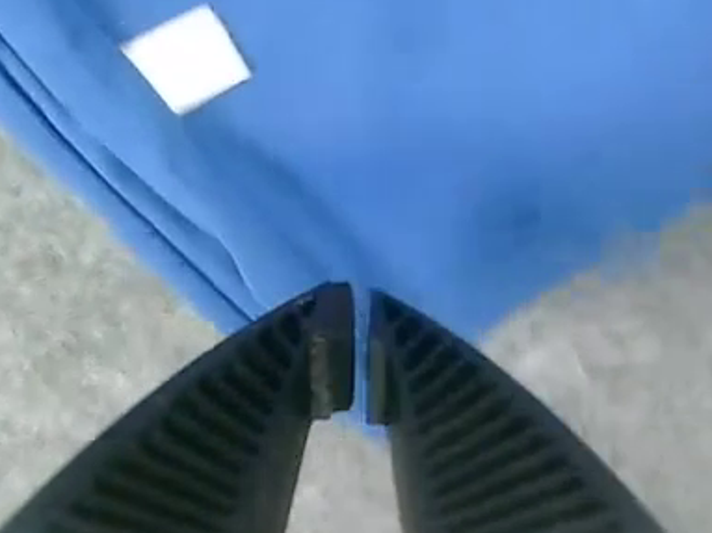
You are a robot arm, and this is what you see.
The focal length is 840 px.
[request] the small white tag at column 188, row 56 how wide
(Unit: millimeters) No need to be exact. Write numbers in words.
[reply] Eighteen millimetres.
[request] What's the distance to the small white tag at column 188, row 56 from the camera position? (Unit: millimeters) No need to be exact. Write numbers in words.
[reply] One hundred sixty-two millimetres.
